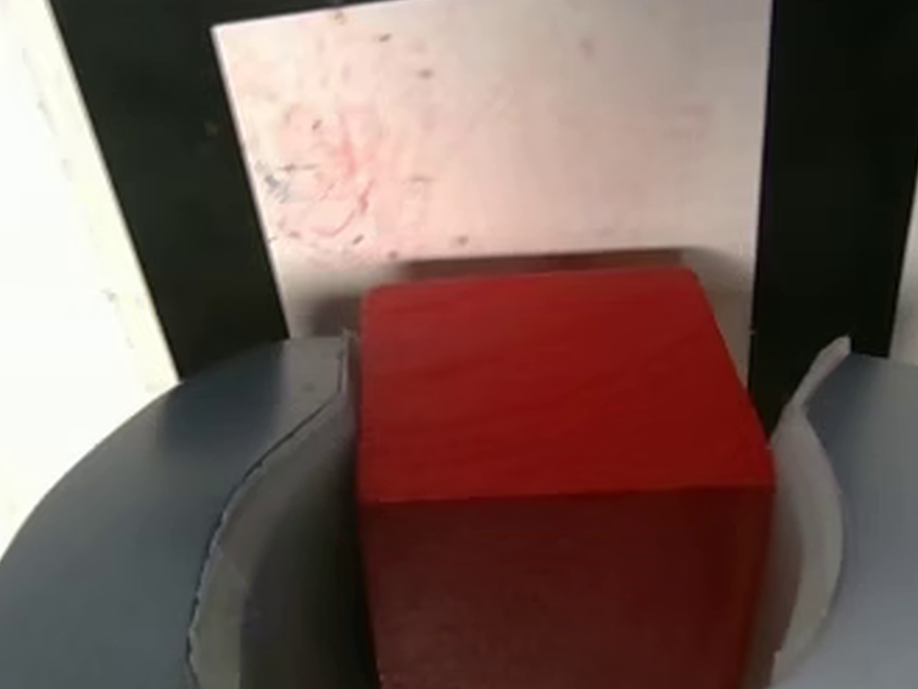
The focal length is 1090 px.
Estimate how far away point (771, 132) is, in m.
0.126
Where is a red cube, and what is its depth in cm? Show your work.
Position in the image: (562, 470)
Endpoints: (361, 518), (771, 500)
Size in the image = √((771 - 361)² + (518 - 500)²) = 410 px
Real size ≈ 3.8 cm
Distance from the camera = focal length · real size / size in the image = 1090 · 3.8 / 410 = 10.1 cm
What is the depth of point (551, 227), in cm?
13.6
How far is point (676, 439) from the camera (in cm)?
10.4
